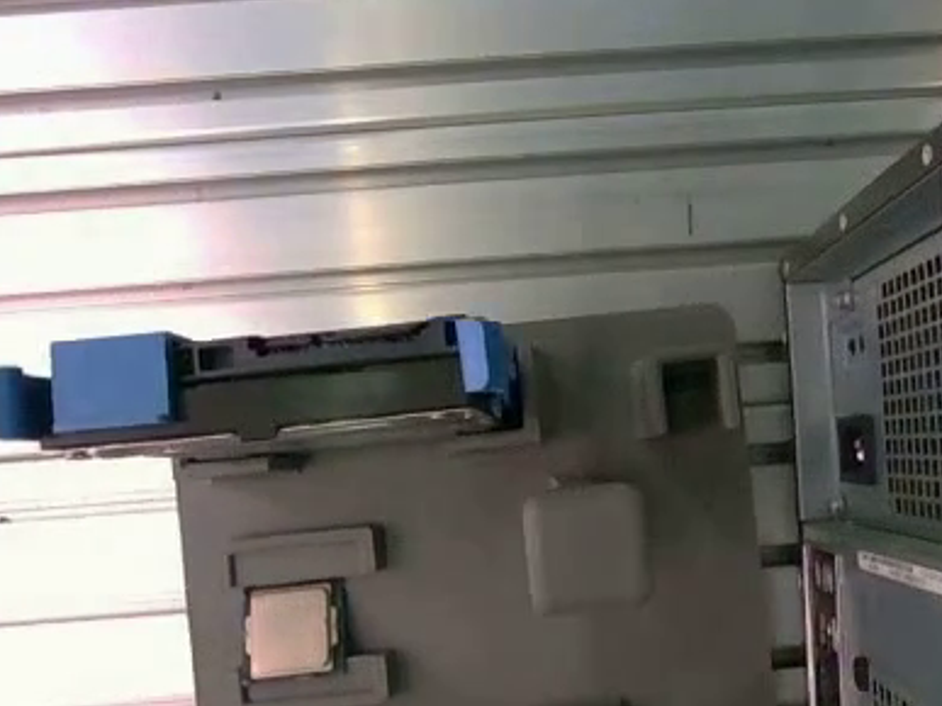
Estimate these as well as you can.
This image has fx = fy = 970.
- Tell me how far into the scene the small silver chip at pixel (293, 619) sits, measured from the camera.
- approx. 35.6 centimetres
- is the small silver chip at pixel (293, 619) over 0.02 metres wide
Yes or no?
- yes
